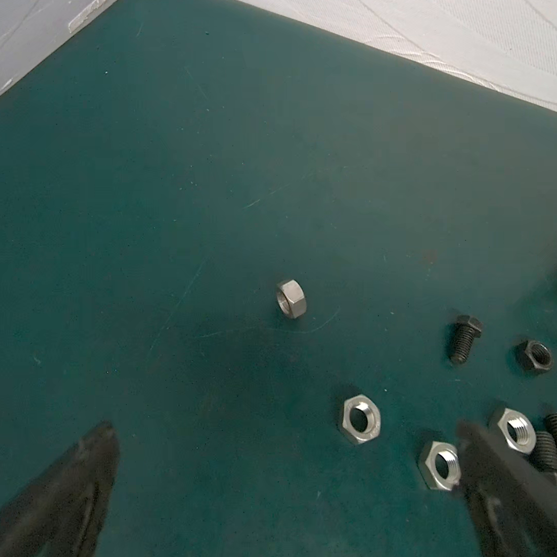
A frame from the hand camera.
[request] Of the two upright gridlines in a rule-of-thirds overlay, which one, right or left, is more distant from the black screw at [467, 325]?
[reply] left
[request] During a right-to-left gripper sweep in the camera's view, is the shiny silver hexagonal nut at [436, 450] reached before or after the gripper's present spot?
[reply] before
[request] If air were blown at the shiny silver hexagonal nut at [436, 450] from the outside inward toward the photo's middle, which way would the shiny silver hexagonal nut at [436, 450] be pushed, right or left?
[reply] left
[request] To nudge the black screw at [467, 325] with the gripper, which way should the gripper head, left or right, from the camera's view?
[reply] right
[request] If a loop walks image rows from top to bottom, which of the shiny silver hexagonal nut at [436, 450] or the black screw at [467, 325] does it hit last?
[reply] the shiny silver hexagonal nut
